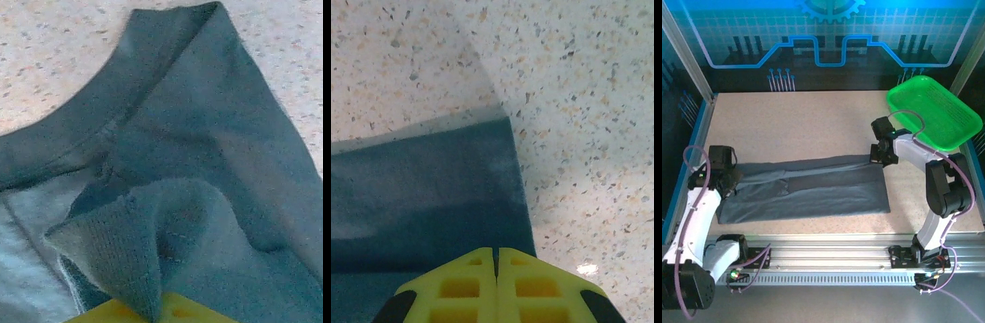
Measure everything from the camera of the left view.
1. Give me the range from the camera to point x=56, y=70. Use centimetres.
approx. 21.0 centimetres
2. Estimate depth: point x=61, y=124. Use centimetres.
approx. 20.9 centimetres
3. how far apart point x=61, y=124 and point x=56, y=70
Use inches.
approx. 1.2 inches
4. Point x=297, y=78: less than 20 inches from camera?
yes
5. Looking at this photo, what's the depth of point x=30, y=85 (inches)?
approx. 8.1 inches
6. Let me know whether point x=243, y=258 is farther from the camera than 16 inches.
no
